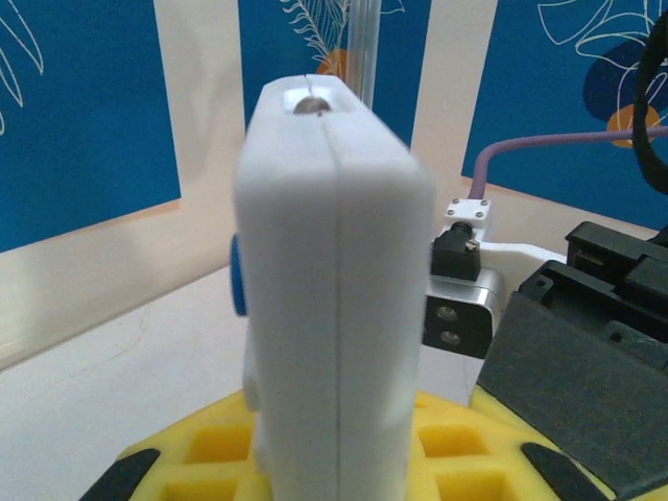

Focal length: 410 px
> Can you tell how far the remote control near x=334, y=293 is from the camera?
~44 mm
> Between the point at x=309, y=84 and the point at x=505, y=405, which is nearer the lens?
the point at x=309, y=84
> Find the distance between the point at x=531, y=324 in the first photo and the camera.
~119 mm
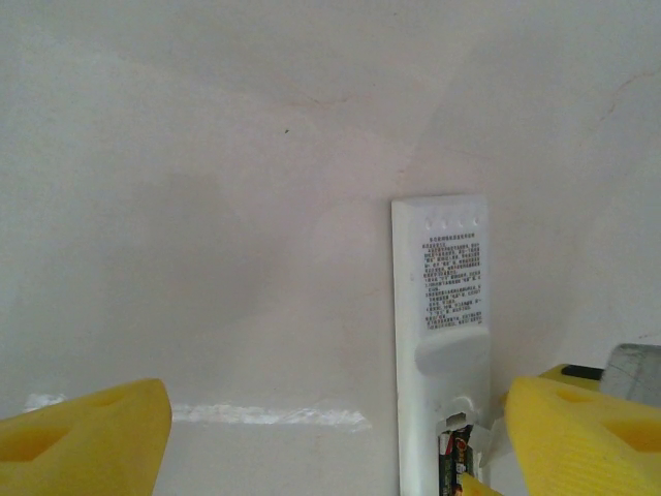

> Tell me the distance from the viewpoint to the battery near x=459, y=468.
~201 mm
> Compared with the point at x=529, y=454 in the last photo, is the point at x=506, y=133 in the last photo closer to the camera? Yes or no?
no
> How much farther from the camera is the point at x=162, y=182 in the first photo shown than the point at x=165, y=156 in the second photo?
411 mm
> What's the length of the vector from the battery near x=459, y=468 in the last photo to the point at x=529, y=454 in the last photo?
~136 mm
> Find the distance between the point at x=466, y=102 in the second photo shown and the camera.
~201 mm
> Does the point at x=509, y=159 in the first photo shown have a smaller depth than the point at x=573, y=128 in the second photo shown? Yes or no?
no
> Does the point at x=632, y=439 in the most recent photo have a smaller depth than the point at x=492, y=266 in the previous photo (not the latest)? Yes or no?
yes
